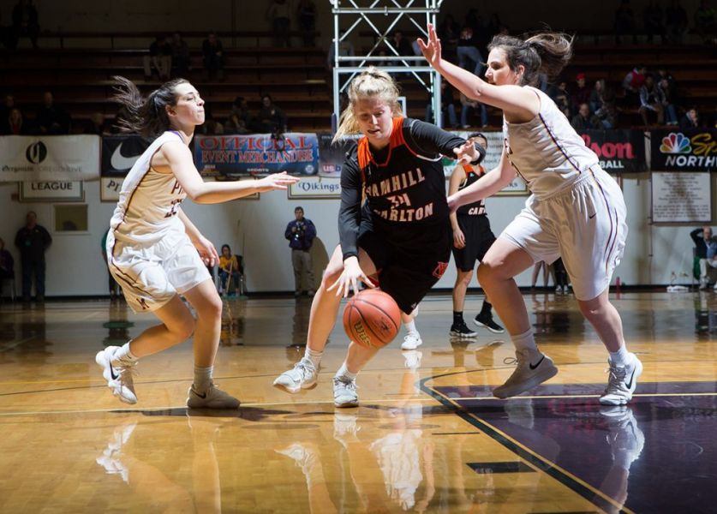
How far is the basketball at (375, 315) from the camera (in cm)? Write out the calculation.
Opposite edges: (372, 288), (372, 348)
Physical span: about 27.1 cm
Span in pixels = 348 - 288 = 60 px
Focal length: about 870 px
Distance from the camera = focal length * physical span / span in pixels = 870 * 27.1 / 60 = 392.9 cm
